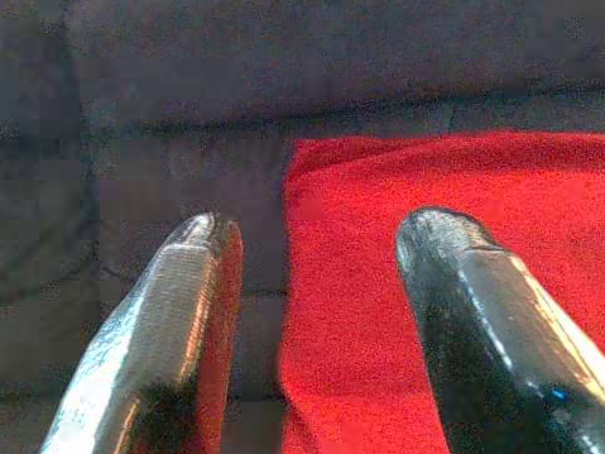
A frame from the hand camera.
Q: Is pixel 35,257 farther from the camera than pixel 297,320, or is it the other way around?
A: pixel 35,257
